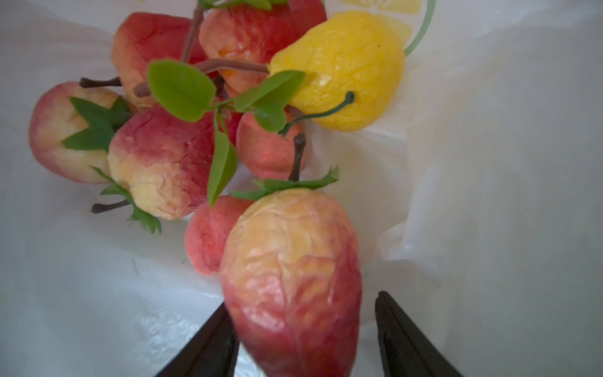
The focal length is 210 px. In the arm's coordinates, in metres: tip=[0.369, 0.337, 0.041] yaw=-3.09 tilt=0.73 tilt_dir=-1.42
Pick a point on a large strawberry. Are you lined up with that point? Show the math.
Large strawberry: at (290, 261)
Going straight down, the gripper lands at: (305, 303)
Error right in the picture ≈ -0.001 m
Error up in the picture ≈ 0.020 m
Picture right, in the arm's axes = (cos(yaw), sin(yaw)) = (cos(-3.09), sin(-3.09)) = (-0.999, -0.052)
Picture up, in the arm's axes = (-sin(yaw), cos(yaw)) = (0.052, -0.999)
Move = error right × picture right + error up × picture up = -0.001 × (-0.999, -0.052) + 0.020 × (0.052, -0.999) = (0.002, -0.020) m
Goal = tip + move = (0.369, 0.337) + (0.002, -0.020) = (0.371, 0.317) m
Distance to move = √(0.002² + (-0.020)²) = 0.02010 m
Lined up (within 0.02 m)? 0.02010 ≥ 0.02, so no
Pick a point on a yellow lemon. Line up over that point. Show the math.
Yellow lemon: at (342, 65)
Going straight down, the gripper lands at: (305, 303)
Error right in the picture ≈ 0.020 m
Error up in the picture ≈ 0.098 m
Picture right, in the arm's axes = (cos(yaw), sin(yaw)) = (cos(-3.09), sin(-3.09)) = (-0.999, -0.052)
Picture up, in the arm's axes = (-sin(yaw), cos(yaw)) = (0.052, -0.999)
Move = error right × picture right + error up × picture up = 0.020 × (-0.999, -0.052) + 0.098 × (0.052, -0.999) = (-0.015, -0.099) m
Goal = tip + move = (0.369, 0.337) + (-0.015, -0.099) = (0.354, 0.238) m
Distance to move = √((-0.015)² + (-0.099)²) = 0.100 m
Lined up before the move (within 0.02 m)? 0.100 ≥ 0.02, so no
